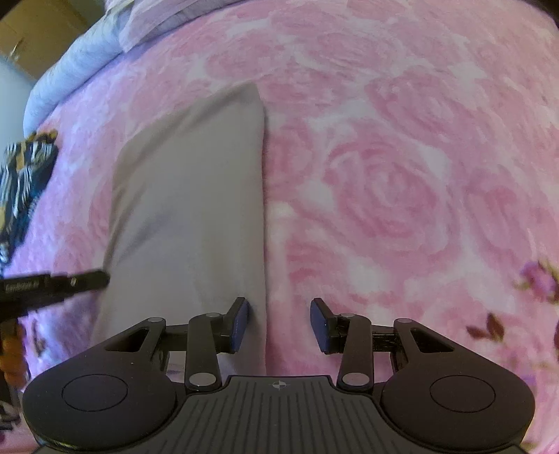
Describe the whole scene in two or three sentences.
A folded grey piece of cloth lies on a soft pink surface with a floral pattern. The black fingers of a gripper reach in from the bottom of the view, and another dark gripper-like device is partly visible at the left edge. Some dark patterned fabric and a pale bluish-white edge can be seen toward the upper left.
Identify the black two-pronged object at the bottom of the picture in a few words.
A robot gripper
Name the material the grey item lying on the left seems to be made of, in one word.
Fabric
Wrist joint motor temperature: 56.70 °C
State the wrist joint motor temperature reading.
56.70 °C
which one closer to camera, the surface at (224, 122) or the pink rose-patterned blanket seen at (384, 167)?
pink rose-patterned blanket seen at (384, 167)
